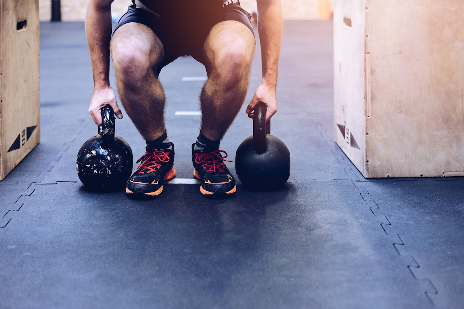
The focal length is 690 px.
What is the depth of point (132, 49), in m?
2.142
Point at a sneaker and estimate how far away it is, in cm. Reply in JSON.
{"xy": [151, 173], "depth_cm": 225.4}
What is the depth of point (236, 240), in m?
1.947
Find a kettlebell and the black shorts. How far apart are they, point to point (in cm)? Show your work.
Kettlebell: pixel (262, 156), depth ≈ 222.3 cm
Black shorts: pixel (183, 32), depth ≈ 225.4 cm
Gap across the image ≈ 48.4 cm
Depth gap = 225.4 - 222.3 = 3.1 cm
Total distance = √(gap across the image² + depth gap²) = √(48.4² + 3.1²) = 48.5 cm
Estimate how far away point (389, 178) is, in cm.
237.8
